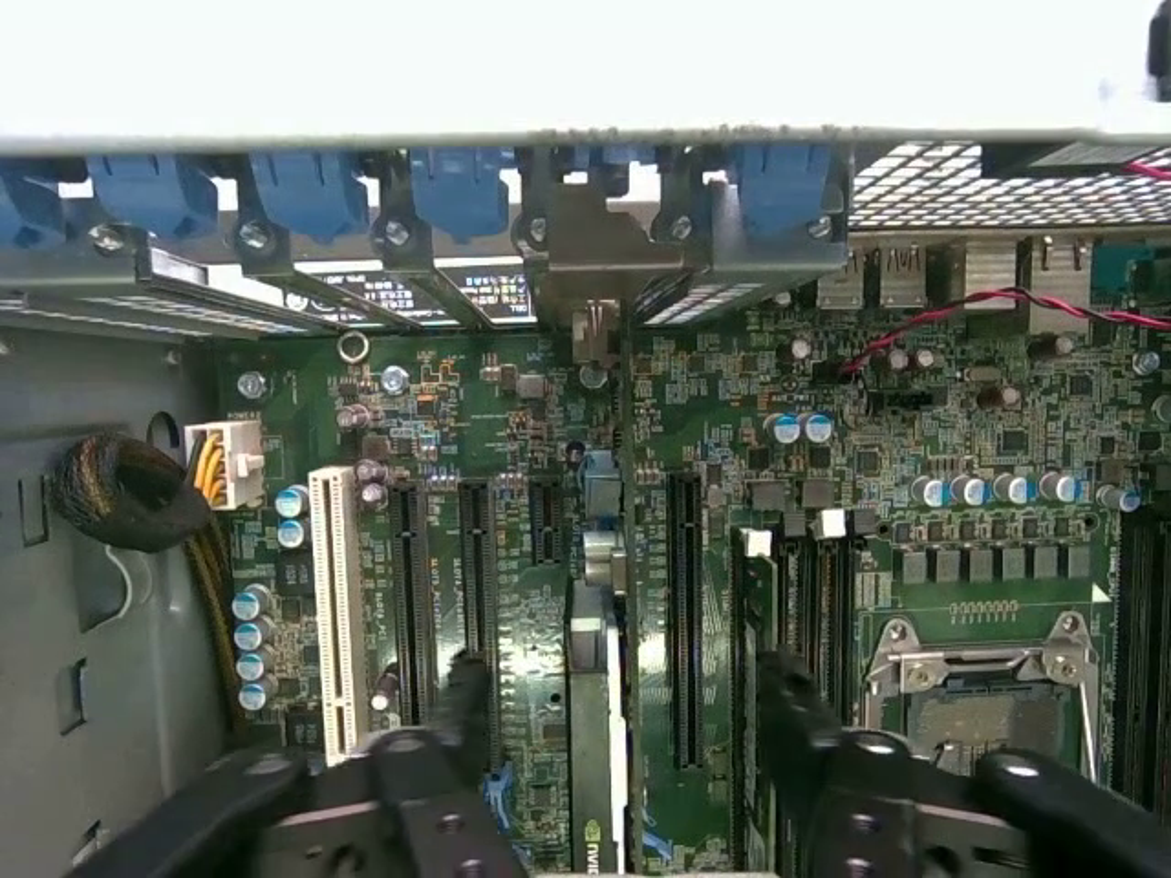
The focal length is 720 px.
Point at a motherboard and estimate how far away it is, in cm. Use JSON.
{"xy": [904, 520], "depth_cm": 22.1}
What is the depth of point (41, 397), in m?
0.15
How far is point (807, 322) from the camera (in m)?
0.21
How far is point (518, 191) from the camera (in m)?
0.10
